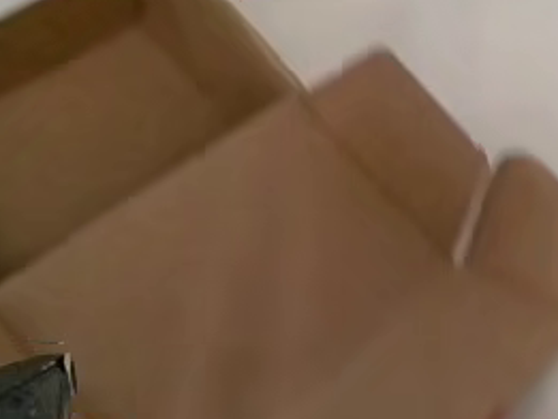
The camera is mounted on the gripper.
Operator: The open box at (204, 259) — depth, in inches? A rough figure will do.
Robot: 11 in.
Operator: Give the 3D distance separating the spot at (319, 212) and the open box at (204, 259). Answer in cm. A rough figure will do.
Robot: Estimated: 5 cm.
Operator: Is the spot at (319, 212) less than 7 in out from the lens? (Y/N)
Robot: N.
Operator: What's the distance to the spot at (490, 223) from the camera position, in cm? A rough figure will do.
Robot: The spot at (490, 223) sits about 29 cm away.
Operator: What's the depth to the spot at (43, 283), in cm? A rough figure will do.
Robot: It's roughly 27 cm from the lens.
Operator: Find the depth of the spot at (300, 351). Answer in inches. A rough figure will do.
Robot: It's roughly 11 in from the lens.
